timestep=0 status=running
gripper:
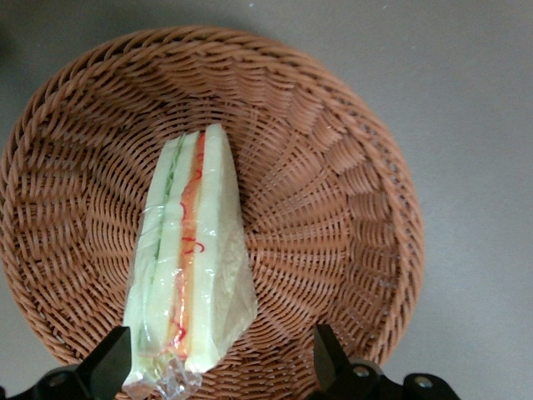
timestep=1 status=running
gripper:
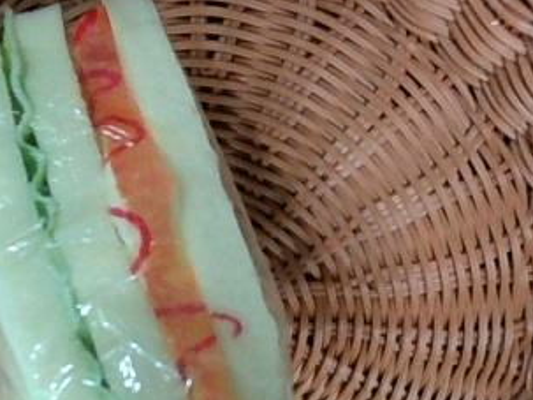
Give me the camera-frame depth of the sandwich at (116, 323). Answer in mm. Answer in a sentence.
Its depth is about 127 mm.
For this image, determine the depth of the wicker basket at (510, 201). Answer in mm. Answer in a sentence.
I'd estimate 205 mm.
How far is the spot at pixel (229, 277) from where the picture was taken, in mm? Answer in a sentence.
I'd estimate 130 mm.
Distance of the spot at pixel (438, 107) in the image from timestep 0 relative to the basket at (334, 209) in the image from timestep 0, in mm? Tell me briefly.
106 mm or so.
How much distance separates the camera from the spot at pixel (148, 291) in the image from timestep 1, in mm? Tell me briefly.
129 mm, roughly.
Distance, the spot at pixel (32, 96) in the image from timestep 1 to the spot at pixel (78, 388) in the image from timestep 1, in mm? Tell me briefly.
About 60 mm apart.
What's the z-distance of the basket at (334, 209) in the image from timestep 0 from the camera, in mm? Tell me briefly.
Roughly 242 mm from the viewpoint.
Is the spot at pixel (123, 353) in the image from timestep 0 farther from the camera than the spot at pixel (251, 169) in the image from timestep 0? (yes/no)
no
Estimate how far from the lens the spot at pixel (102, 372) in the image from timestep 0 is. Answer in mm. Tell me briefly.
Roughly 110 mm from the viewpoint.
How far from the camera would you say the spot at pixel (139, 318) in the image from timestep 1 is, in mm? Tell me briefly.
Roughly 127 mm from the viewpoint.
